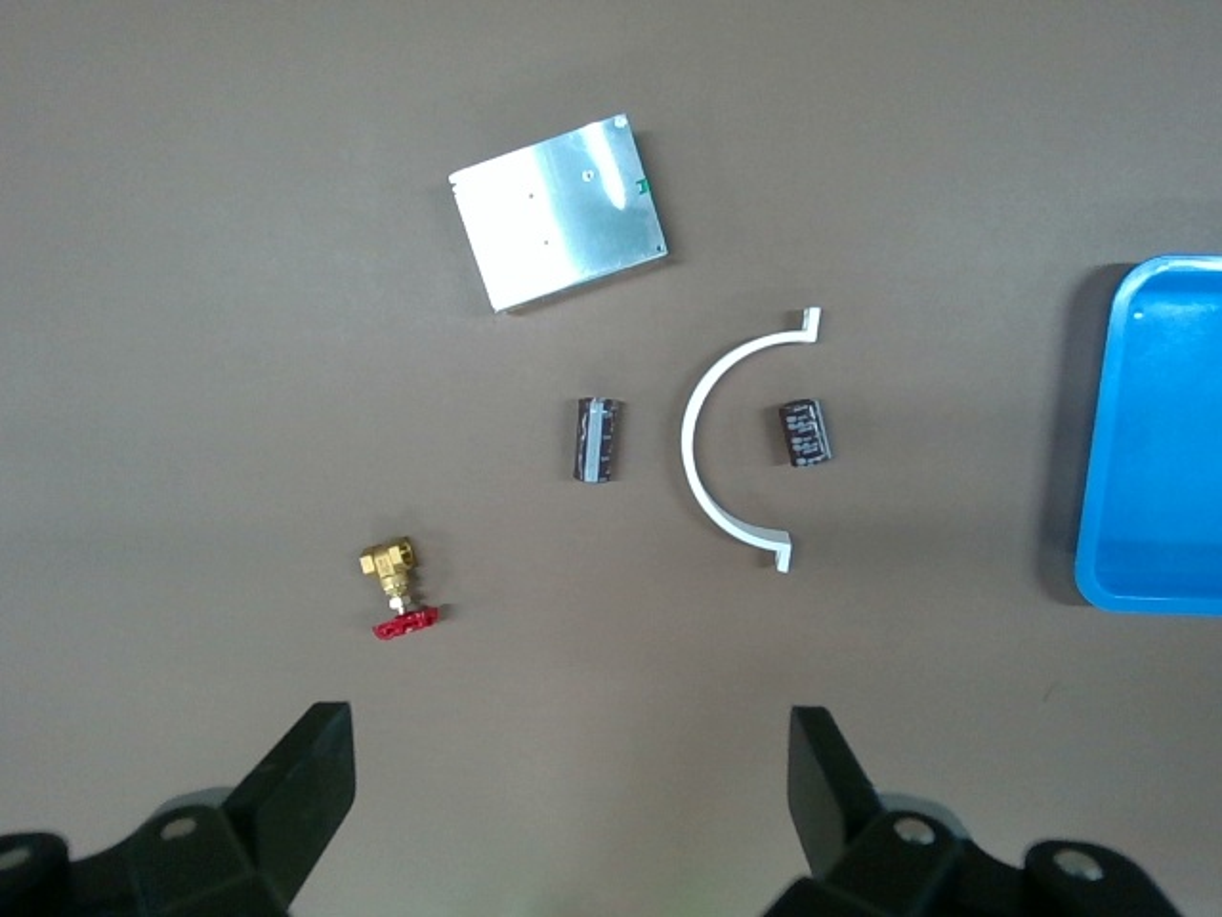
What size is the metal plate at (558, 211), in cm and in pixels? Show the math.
True size ≈ 12.9 cm
Edge pixels: (472, 242), (647, 183)
Size in the image = √((647 - 472)² + (242 - 183)²) = 185 px
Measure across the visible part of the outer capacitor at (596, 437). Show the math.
True size ≈ 6.4 cm
Edge pixels: (592, 483), (600, 397)
Size in the image = √((600 - 592)² + (483 - 397)²) = 86 px
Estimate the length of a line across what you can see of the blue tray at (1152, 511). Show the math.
True size ≈ 25.8 cm
Edge pixels: (1148, 262), (1148, 612)
Size in the image = 612 - 262 = 350 px
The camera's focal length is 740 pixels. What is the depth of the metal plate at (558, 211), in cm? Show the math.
Distance from the camera = focal length · true size / size in the image = 740 · 12.9 / 185 = 51.6 cm
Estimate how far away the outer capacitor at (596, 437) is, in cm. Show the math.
Distance from the camera = focal length · true size / size in the image = 740 · 6.4 / 86 = 55.1 cm
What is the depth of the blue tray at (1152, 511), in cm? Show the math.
Distance from the camera = focal length · true size / size in the image = 740 · 25.8 / 350 = 54.5 cm
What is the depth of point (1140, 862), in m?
0.627
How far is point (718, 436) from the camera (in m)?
0.576
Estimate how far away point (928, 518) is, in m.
0.582
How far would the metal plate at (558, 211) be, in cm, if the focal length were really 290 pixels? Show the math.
Distance from the camera = focal length · true size / size in the image = 290 · 12.9 / 185 = 20.2 cm
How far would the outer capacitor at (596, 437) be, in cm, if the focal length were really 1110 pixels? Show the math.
Distance from the camera = focal length · true size / size in the image = 1110 · 6.4 / 86 = 82.6 cm
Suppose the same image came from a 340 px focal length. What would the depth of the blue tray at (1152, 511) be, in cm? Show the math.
Distance from the camera = focal length · true size / size in the image = 340 · 25.8 / 350 = 25.1 cm
